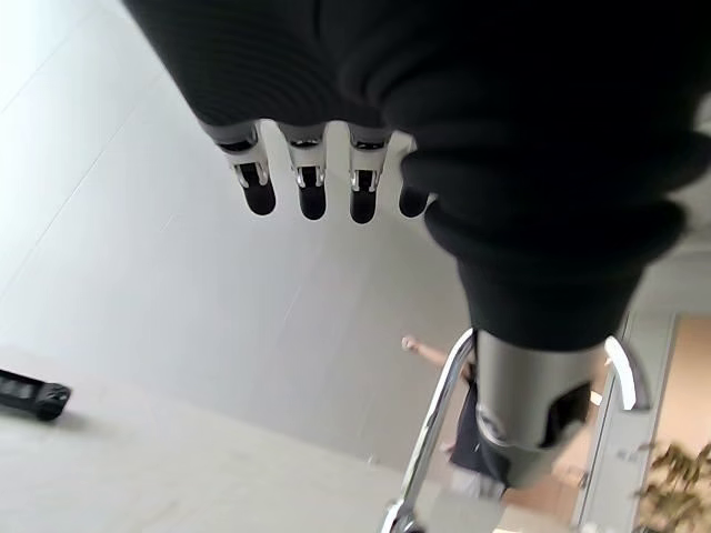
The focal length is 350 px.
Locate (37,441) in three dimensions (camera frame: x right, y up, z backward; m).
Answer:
(-0.407, -0.195, -0.432)

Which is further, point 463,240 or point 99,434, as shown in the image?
point 99,434

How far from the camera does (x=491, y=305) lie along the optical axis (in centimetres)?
6.8

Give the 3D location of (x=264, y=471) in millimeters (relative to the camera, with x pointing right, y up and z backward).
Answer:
(-189, -366, -685)

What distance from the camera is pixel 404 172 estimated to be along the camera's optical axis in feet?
0.213

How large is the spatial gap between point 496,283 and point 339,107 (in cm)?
5.4

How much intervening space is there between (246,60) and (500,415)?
0.324 ft

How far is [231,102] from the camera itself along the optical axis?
0.250 ft

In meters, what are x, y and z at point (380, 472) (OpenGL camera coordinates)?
(0.063, -0.588, -1.092)

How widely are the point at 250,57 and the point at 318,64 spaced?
0.040 feet

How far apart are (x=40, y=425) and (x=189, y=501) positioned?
23.0 cm

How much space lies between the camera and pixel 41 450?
0.418 metres

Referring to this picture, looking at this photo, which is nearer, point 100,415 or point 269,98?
point 269,98

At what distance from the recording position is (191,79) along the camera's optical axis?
6.8 cm

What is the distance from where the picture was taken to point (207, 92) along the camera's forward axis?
0.236 ft

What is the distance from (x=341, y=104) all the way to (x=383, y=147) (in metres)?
0.067

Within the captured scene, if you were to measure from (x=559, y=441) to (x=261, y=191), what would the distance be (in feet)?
0.474

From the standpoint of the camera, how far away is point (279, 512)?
1.775 feet

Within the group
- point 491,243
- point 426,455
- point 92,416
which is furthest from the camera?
point 92,416

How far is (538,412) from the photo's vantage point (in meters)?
0.083

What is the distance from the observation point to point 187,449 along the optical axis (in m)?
0.617

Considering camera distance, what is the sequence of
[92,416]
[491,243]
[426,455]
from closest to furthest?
[491,243] < [426,455] < [92,416]
